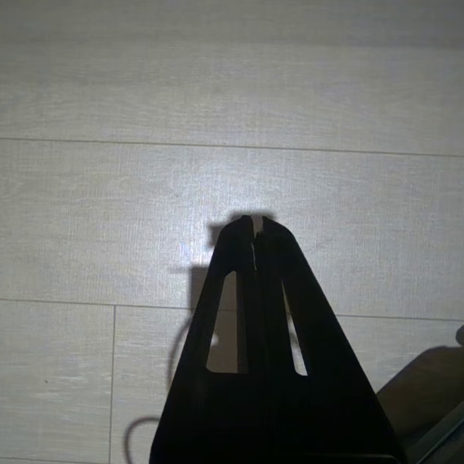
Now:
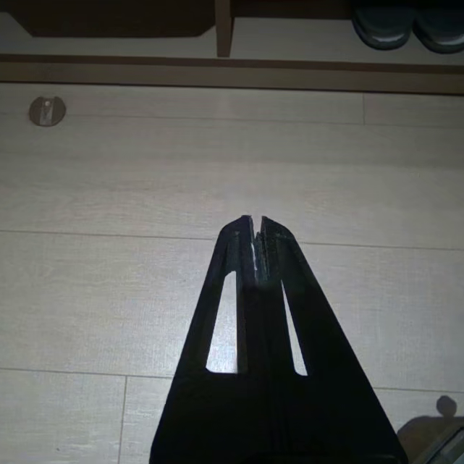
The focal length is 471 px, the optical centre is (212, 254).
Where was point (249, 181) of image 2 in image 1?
[254, 69]
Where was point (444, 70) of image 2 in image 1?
out of view
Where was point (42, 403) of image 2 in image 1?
[24, 335]
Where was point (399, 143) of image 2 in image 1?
[448, 16]
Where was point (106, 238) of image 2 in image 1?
[81, 145]
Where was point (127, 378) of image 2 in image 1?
[115, 307]
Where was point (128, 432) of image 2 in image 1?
[120, 365]
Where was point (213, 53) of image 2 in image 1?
out of view
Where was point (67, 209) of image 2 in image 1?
[31, 109]
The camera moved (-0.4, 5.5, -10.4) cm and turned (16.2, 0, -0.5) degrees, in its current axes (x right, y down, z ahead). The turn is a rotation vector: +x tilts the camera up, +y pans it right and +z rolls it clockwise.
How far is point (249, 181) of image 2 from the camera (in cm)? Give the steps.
Same point in image 1: (254, 69)
Lens distortion: small
Corrected for the turn = (254, 69) rotated by (-16.2, 0, 0.5) degrees = (252, 211)
Disparity in y = 211 − 181 = 30 px
Pixels from centre = 211 − 254 = -43 px
Depth = (focal length × move down − pixels from centre × move ahead) / disparity = (471 × 5.5 − (-43) × (-10.4)) / 30 = (2590.5 − 447.2) / 30 = 2143.3 / 30 = 71.4 cm
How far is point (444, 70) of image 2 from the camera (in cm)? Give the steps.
Same point in image 1: out of view, so can't triangulate
Estimated depth ≈ 67.1 cm
